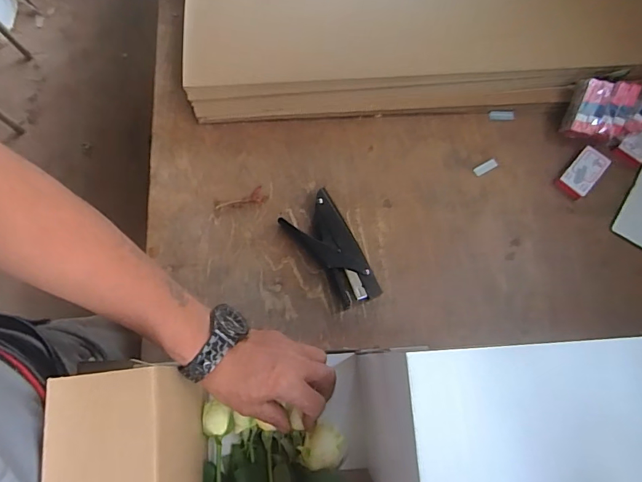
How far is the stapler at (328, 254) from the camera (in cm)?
53.1
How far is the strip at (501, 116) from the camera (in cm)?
60.2
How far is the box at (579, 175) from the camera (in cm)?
56.6
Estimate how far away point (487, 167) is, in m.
0.579
